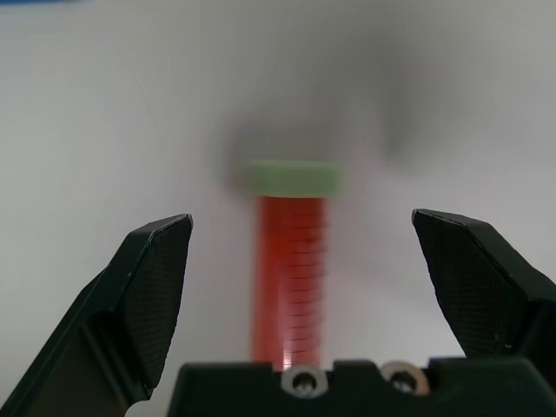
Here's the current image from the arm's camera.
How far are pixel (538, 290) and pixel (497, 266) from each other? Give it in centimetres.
0.8 centimetres.
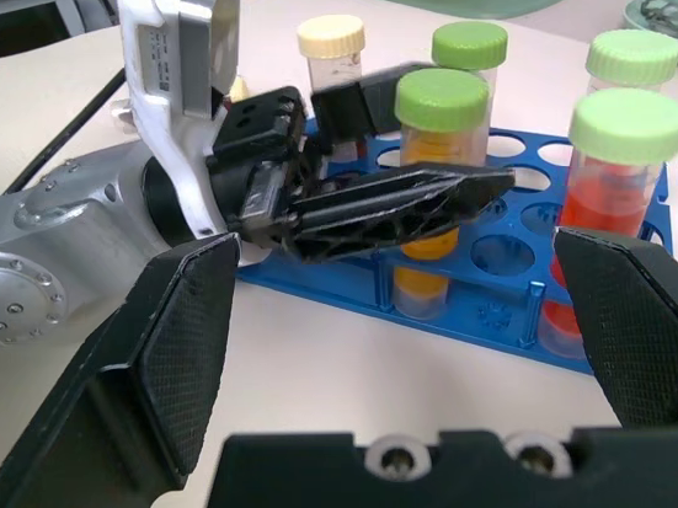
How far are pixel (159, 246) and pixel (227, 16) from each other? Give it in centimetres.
9.2 centimetres.
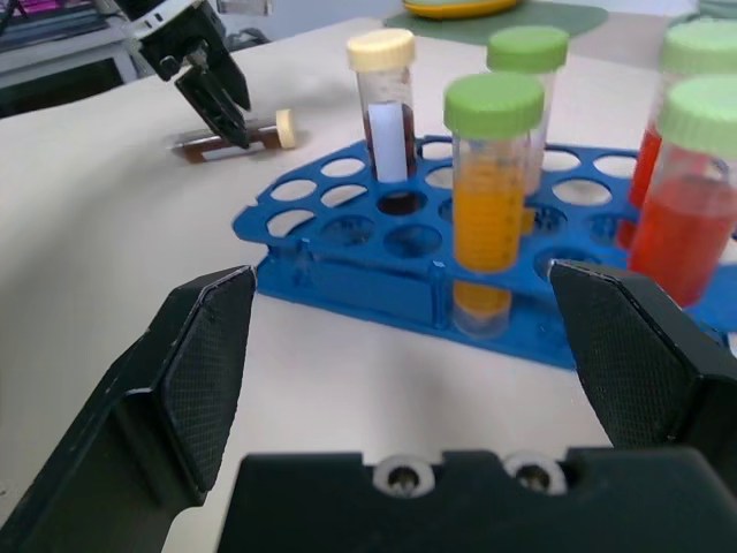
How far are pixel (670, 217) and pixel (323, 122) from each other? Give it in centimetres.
35.3 centimetres.
